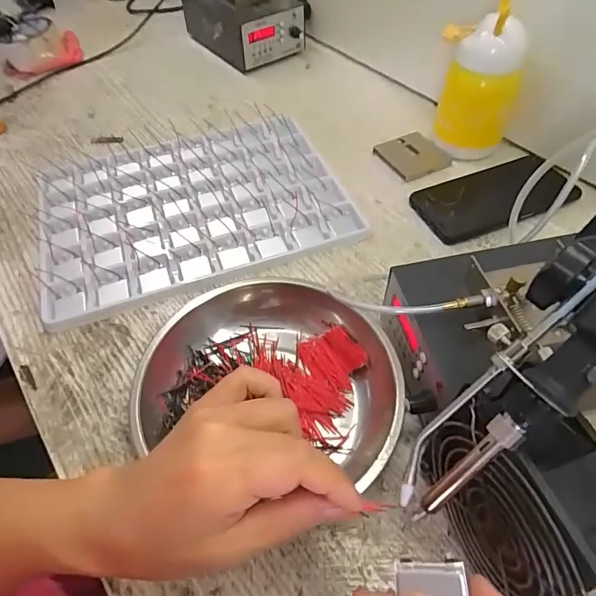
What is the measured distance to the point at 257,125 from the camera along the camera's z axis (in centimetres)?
56.5

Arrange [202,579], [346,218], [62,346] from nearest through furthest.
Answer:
[202,579] < [62,346] < [346,218]

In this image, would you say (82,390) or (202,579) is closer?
(202,579)

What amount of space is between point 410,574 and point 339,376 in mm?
166

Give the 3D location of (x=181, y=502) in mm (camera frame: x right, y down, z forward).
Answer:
(-51, 88, 196)

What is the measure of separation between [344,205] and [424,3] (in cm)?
53.4

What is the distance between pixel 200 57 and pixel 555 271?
0.680m

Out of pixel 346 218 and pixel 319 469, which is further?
pixel 346 218

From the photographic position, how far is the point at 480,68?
453 millimetres

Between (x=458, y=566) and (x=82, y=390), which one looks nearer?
(x=458, y=566)

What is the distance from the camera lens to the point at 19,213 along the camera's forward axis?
0.476 m

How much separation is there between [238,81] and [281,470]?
0.598 metres

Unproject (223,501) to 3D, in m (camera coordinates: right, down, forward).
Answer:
(-0.032, 0.086, 0.193)

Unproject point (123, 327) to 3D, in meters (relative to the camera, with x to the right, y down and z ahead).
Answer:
(-0.152, 0.026, 0.390)

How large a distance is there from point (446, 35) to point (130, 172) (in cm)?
36.9

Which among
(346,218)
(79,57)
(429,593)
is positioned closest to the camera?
(429,593)

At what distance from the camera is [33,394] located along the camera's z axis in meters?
0.353

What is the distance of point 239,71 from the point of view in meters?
0.656

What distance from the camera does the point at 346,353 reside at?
35.3 cm

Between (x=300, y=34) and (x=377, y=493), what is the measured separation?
0.619m

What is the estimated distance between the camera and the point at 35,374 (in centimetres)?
36.7

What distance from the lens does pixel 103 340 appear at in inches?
15.07

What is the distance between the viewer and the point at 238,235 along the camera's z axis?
0.445 meters
